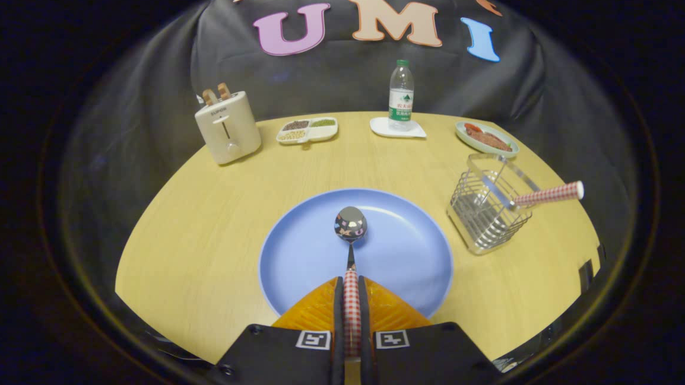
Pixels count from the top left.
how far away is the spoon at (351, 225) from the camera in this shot In camera coordinates, the spoon at (351, 225) has a depth of 20.7 cm.
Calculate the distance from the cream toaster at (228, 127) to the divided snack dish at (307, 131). Between the cream toaster at (228, 127) and the divided snack dish at (307, 131), the distance is 20.9 cm.
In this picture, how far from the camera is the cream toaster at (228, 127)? From the viewpoint of this photo, the cream toaster at (228, 127) is 35.9 cm away.
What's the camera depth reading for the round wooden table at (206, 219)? In camera coordinates, the round wooden table at (206, 219) has a depth of 28.3 cm.
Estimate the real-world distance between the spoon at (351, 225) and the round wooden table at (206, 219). distance from the spoon at (351, 225) to the round wooden table at (206, 219) is roughly 26.4 cm
